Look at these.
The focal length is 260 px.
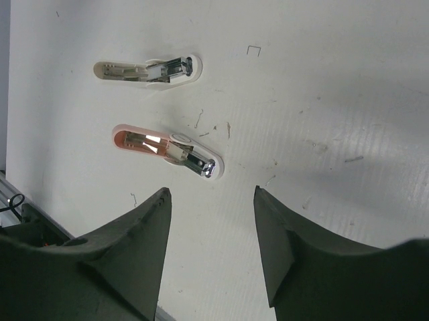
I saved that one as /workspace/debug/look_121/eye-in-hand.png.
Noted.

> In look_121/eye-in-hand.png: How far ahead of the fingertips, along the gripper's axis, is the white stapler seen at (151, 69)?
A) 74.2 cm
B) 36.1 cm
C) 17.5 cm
C) 17.5 cm
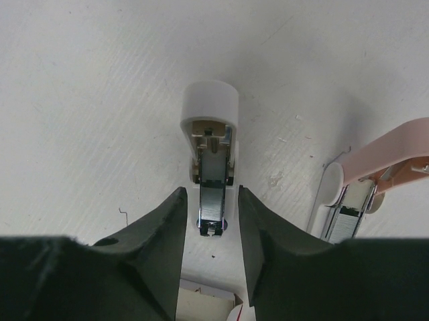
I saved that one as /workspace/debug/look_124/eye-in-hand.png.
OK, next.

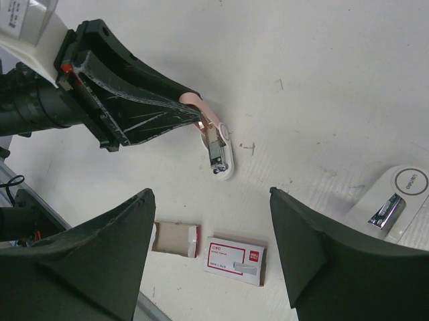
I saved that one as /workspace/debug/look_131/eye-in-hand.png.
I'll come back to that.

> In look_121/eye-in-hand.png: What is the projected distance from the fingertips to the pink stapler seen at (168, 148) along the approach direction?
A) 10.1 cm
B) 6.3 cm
A) 10.1 cm
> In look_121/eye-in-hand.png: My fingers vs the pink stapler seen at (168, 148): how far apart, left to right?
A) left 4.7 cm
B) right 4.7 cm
A) left 4.7 cm
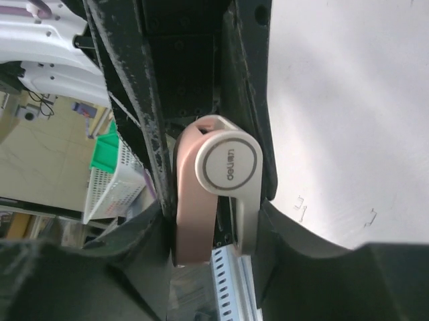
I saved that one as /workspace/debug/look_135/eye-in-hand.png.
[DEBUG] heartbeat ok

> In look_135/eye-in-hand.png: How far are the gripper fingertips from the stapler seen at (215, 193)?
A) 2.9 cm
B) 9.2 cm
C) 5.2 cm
C) 5.2 cm
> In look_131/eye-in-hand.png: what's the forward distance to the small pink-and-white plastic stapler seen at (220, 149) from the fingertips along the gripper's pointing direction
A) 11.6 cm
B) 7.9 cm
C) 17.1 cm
A) 11.6 cm
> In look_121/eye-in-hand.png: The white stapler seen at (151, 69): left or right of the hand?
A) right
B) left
B) left
